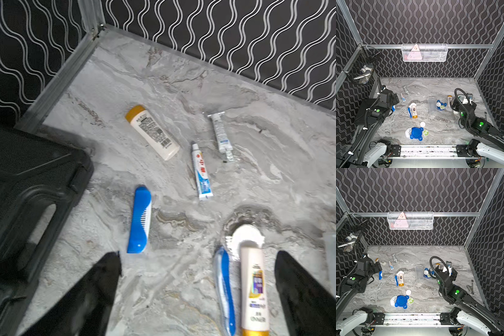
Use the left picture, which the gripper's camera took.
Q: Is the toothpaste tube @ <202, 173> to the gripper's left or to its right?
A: right
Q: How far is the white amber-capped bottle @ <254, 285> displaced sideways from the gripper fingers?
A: 8.9 centimetres to the right
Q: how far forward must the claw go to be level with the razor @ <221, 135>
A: 33.4 centimetres
